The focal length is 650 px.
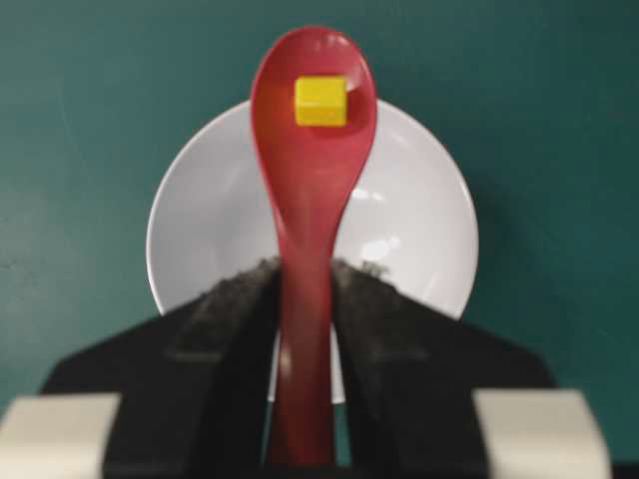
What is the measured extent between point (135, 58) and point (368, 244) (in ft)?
0.618

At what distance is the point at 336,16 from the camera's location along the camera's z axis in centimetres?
40.1

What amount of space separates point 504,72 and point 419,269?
146 millimetres

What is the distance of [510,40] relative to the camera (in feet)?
1.287

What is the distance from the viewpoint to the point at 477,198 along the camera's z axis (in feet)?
1.203

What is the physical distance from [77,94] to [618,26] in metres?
0.331

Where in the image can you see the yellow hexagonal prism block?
(319,100)

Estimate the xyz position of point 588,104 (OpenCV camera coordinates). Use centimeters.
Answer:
(16.0, -8.5, 38.0)

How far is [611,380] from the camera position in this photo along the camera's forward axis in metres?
0.336

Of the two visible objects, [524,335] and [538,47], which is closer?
[524,335]

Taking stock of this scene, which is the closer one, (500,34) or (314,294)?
(314,294)

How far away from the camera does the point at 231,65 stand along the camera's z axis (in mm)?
394

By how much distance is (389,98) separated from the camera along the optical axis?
1.261 ft

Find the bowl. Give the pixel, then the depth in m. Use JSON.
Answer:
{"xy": [419, 221], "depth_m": 0.328}

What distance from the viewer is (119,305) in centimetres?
35.8

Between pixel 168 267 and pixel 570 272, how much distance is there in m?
0.213

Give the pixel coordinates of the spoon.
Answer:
[308,200]

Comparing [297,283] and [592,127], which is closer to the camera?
[297,283]

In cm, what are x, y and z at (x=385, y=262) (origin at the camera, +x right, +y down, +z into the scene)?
(3.7, 0.7, 33.9)

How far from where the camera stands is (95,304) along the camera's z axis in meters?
0.359
